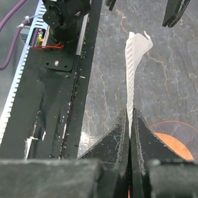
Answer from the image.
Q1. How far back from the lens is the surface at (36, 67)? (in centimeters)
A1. Close to 57.3 cm.

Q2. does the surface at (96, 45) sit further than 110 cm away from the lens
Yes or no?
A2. no

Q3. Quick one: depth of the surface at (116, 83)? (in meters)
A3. The surface at (116, 83) sits about 0.573 m away.

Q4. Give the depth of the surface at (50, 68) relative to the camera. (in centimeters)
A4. It's about 56.7 cm away.

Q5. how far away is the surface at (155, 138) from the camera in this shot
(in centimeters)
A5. About 9.7 cm from the camera.

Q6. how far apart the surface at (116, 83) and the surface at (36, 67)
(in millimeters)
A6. It's about 182 mm.

